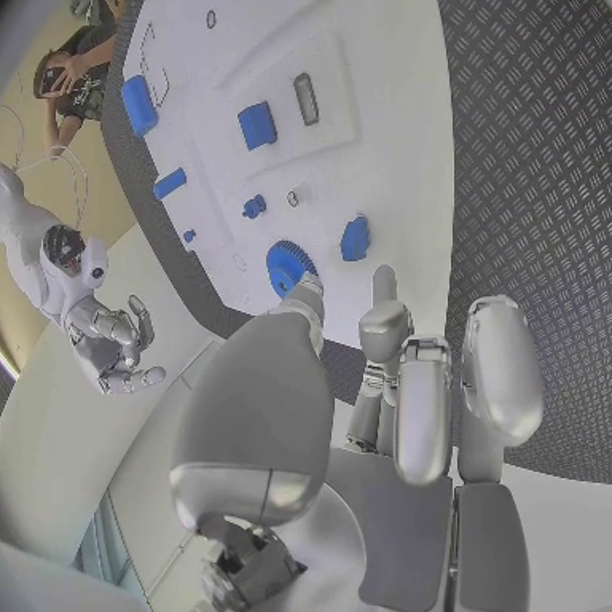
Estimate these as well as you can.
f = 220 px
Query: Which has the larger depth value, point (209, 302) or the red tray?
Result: Not in view.
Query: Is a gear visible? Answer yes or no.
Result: Yes.
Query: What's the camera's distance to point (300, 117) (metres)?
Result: 0.12 meters.
